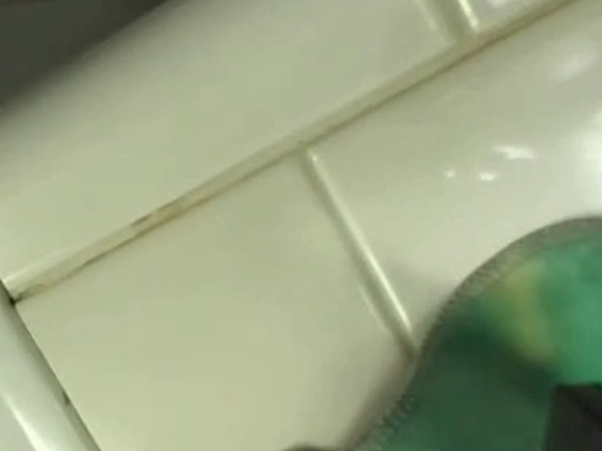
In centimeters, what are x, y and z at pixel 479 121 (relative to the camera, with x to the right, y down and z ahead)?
(3.8, -2.3, 25.3)

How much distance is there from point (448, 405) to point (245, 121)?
0.079 meters

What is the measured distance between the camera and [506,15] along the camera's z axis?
24.7 cm

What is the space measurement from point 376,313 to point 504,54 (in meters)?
0.065

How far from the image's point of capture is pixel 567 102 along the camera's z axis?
0.252 metres

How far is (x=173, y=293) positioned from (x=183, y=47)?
0.196 feet

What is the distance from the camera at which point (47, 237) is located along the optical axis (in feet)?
0.851

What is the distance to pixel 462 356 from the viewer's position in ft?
0.833

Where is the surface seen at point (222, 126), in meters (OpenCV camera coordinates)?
(-0.019, -0.023, 0.253)

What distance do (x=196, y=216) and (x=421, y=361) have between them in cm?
6.2

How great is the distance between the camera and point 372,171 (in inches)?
10.05

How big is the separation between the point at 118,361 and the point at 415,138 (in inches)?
3.54

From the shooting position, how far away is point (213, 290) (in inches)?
10.33

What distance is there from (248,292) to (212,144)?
3.7 centimetres

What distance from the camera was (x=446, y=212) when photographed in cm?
25.7

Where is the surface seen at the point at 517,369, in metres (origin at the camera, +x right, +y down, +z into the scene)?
(0.047, 0.033, 0.254)

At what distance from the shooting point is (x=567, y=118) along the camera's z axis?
0.253 metres

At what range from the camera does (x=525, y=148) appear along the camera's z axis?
0.254m
